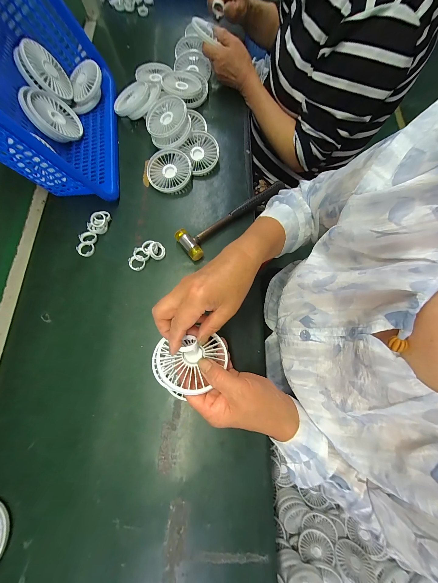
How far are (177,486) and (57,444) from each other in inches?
6.97

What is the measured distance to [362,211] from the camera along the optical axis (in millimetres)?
197

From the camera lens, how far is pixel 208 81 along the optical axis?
0.470 metres

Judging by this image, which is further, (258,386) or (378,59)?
(378,59)

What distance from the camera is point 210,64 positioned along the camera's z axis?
0.452 meters

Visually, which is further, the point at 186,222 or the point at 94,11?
the point at 94,11

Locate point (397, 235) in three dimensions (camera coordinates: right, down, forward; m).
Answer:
(0.151, -0.047, 0.177)

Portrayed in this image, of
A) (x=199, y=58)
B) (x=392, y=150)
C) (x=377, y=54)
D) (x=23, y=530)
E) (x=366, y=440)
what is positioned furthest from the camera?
(x=199, y=58)

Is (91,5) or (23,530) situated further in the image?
(91,5)

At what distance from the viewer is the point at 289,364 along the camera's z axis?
0.962 ft

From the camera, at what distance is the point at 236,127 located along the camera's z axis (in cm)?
46.9

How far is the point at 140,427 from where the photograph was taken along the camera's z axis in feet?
1.011

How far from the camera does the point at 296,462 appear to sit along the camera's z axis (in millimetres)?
248

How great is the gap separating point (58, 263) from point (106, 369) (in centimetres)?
20.9

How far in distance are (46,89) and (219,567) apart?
0.796m

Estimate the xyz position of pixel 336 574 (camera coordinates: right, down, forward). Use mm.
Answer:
(291, 704, 520)

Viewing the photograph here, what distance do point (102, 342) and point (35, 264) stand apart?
0.197m

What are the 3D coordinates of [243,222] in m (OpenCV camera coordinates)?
(0.047, -0.133, 0.403)

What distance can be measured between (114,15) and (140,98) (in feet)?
1.049

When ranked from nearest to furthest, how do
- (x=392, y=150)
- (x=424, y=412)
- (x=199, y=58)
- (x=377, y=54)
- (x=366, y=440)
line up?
1. (x=424, y=412)
2. (x=392, y=150)
3. (x=366, y=440)
4. (x=377, y=54)
5. (x=199, y=58)

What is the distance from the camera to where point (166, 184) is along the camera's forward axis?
409mm

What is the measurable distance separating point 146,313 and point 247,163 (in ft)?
1.222

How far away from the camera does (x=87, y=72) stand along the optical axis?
1.354ft
